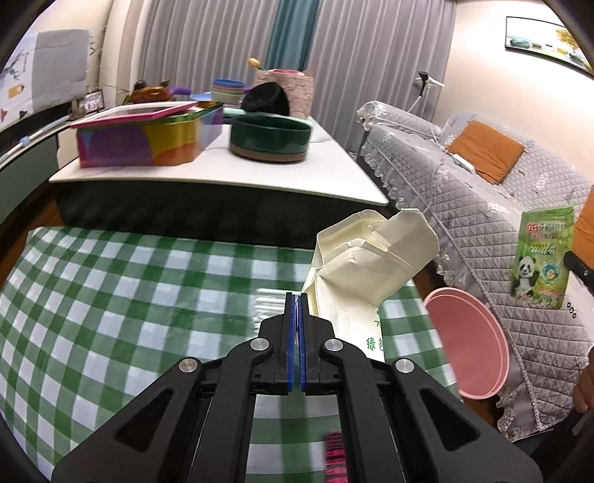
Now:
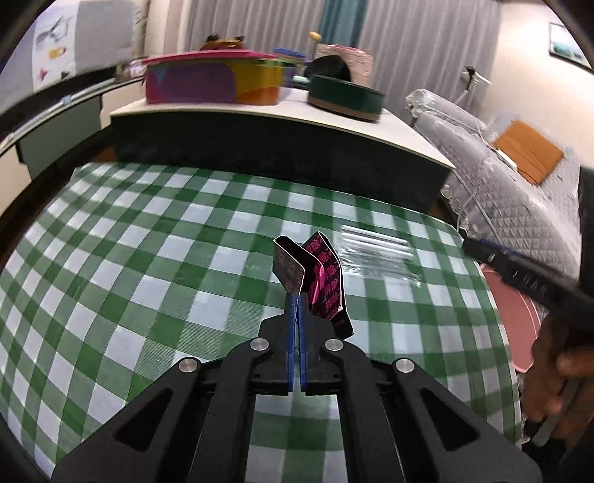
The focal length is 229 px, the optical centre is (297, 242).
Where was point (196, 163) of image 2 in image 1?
[130, 226]
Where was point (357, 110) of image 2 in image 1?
[278, 154]
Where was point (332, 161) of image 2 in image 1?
[248, 218]
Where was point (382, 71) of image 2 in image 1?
[333, 86]
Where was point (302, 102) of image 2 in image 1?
[224, 149]
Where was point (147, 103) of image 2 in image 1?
[80, 167]
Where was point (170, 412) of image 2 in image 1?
on the gripper
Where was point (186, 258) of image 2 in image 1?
[119, 335]
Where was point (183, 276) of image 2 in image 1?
[118, 352]
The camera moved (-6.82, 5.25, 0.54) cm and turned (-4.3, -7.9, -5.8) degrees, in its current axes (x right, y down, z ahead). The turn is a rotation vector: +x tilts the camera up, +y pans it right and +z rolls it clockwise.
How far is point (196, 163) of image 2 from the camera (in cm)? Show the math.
Same point in image 1: (130, 226)
Lens distortion: too large to triangulate
Depth by eye ≈ 31.9 cm
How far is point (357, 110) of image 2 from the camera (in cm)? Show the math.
Same point in image 1: (278, 154)
Lens distortion: too large to triangulate
Depth by eye ≈ 31.8 cm
